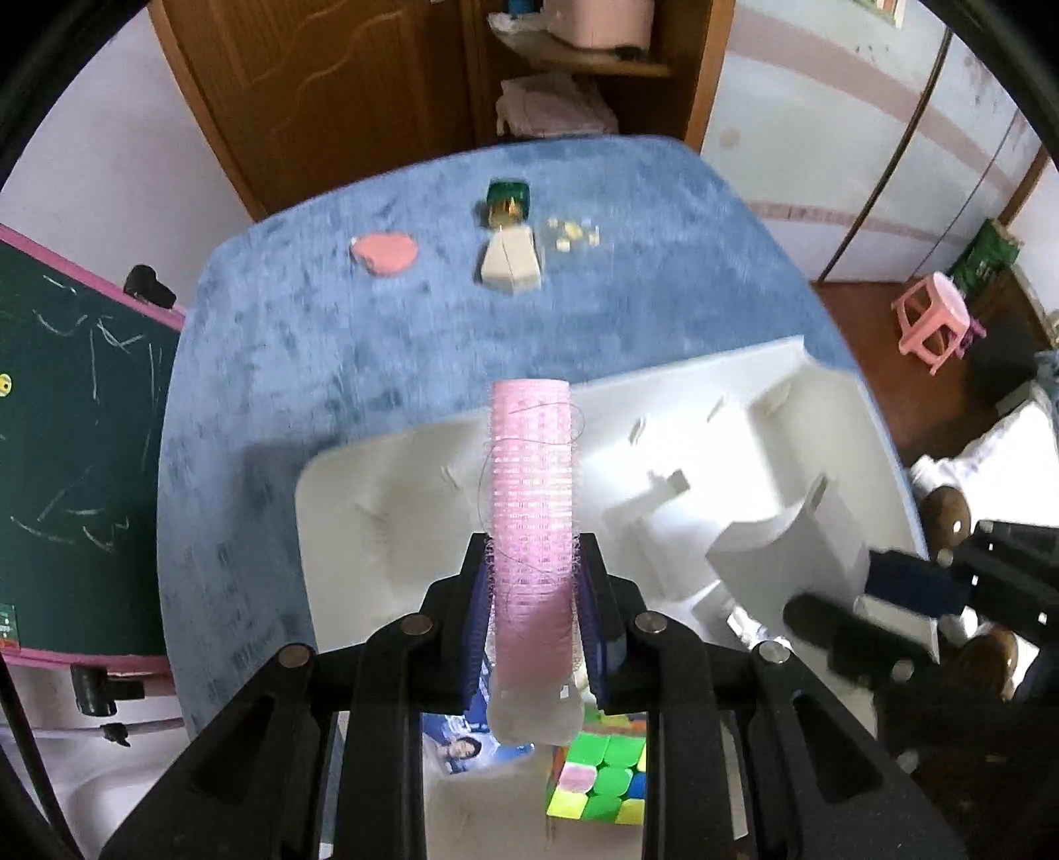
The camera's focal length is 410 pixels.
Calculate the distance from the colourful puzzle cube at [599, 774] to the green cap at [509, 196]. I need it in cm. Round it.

roughly 42 centimeters

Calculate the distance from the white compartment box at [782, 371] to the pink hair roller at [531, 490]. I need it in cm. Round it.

roughly 20 centimeters

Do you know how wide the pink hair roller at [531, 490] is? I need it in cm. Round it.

roughly 2 centimeters

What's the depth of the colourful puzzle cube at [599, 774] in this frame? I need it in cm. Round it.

roughly 14 centimeters

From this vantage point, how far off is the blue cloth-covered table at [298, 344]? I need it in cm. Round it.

roughly 30 centimeters

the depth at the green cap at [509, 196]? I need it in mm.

roughly 314 millimeters

